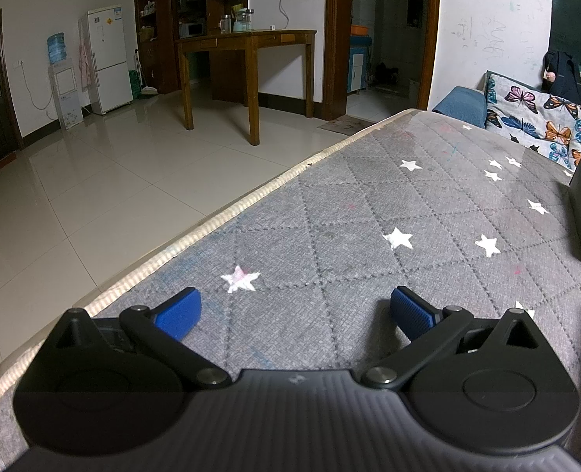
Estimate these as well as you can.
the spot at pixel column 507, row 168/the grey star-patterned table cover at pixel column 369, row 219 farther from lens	spot at pixel column 507, row 168
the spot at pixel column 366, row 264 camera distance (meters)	0.179
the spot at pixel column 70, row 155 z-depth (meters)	1.986
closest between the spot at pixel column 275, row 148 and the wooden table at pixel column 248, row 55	wooden table at pixel column 248, row 55
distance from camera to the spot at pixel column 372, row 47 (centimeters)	307.3
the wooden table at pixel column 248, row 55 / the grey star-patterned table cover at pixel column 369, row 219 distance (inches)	65.4
